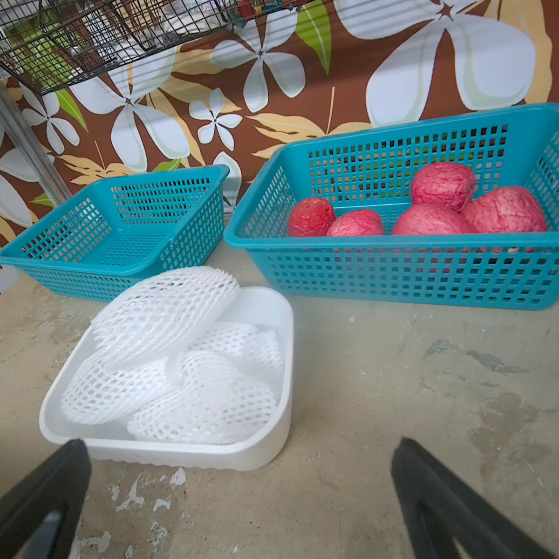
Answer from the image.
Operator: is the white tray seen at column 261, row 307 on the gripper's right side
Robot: Yes
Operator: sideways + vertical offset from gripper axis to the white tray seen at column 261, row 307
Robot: Right: 2.2 centimetres / down: 9.1 centimetres
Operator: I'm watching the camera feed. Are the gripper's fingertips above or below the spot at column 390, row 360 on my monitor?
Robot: Below
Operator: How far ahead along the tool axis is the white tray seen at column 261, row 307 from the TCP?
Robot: About 23.0 centimetres
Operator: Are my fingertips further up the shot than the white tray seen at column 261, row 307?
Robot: No
